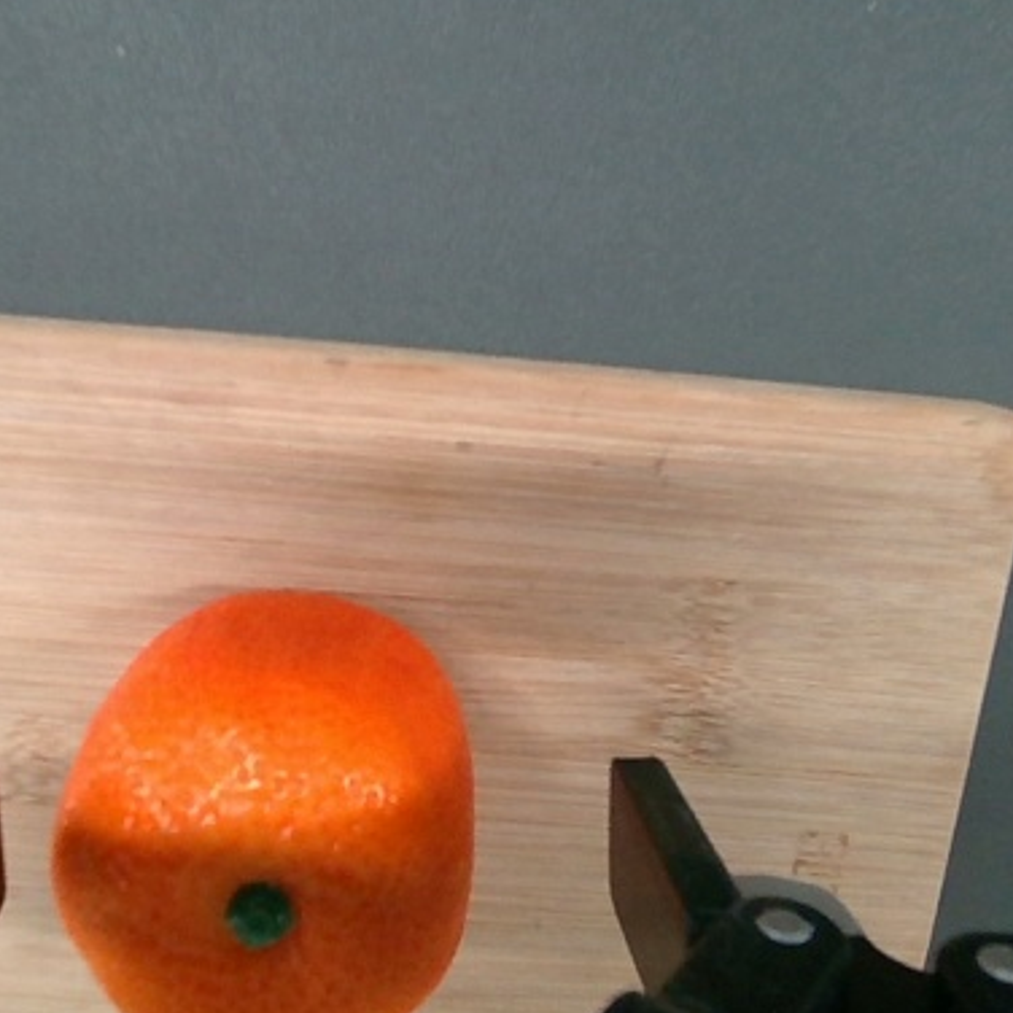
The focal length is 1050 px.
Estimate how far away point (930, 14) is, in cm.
18.8
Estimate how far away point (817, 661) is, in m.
0.197
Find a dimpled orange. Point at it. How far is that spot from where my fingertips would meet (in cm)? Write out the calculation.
Where the fingertips would meet: at (309, 829), depth ≈ 16.4 cm
Dimpled orange: at (268, 852), depth ≈ 14.2 cm
Forward = object depth - fingertip depth = 14.2 - 16.4 = -2.2 cm
Right of the fingertips ≈ -0.4 cm
Down from the fingertips ≈ -0.5 cm
Straight-line distance = √(forward² + right² + down²) = √((-2.2)² + (-0.4)² + (-0.5)²) = 2.3 cm
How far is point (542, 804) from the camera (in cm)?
20.3
